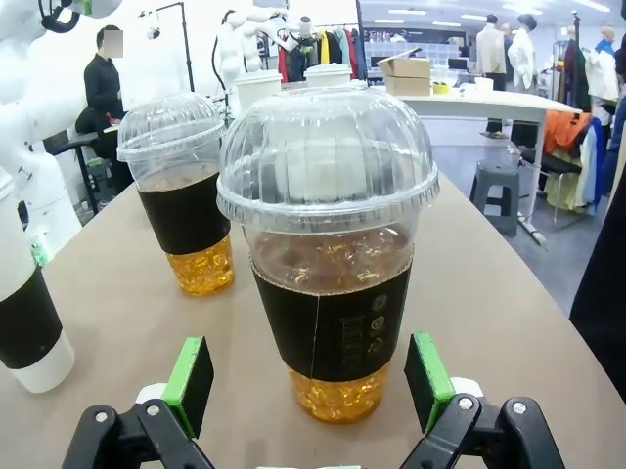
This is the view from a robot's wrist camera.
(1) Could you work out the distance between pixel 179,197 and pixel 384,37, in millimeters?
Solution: Around 5122 millimeters.
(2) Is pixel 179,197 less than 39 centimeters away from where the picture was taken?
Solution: Yes
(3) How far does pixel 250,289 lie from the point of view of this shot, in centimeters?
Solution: Somewhere near 32.2 centimeters.
